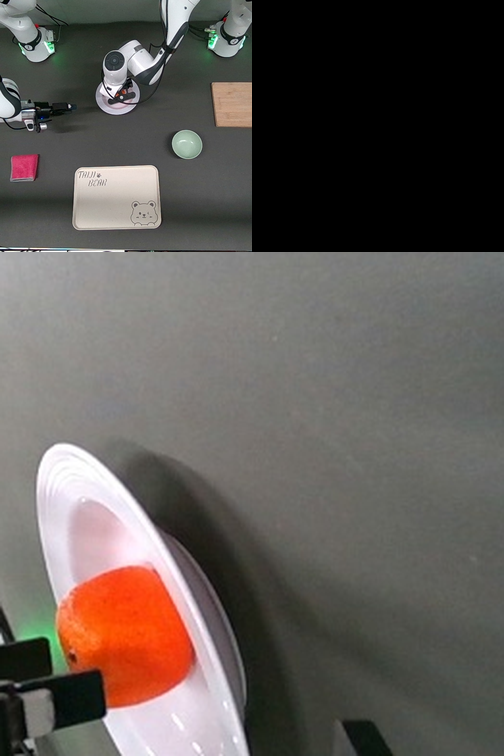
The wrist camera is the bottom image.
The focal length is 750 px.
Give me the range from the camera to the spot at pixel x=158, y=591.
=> 34.4 cm.
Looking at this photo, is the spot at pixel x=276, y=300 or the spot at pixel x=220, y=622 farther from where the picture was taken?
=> The spot at pixel x=220, y=622.
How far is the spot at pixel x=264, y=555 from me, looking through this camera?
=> 28.6 cm.
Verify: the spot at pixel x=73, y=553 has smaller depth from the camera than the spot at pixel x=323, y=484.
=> No.
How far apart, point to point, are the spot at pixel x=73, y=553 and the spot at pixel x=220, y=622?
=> 15.1 cm.
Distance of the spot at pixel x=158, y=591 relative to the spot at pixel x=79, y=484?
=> 6.4 cm.
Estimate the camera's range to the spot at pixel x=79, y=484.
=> 35.2 cm.
